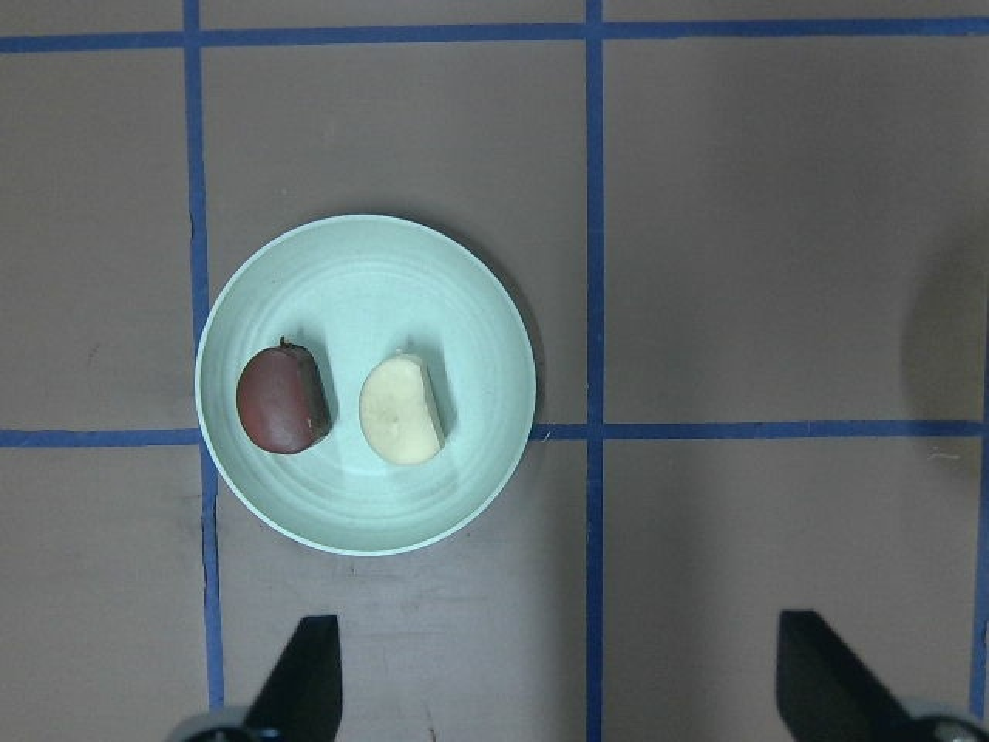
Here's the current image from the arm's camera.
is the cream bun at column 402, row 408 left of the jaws Yes
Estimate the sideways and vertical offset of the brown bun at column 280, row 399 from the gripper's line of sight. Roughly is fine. Left by 0.14 metres / up by 0.02 metres
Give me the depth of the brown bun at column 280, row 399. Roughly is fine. Approximately 0.40 metres
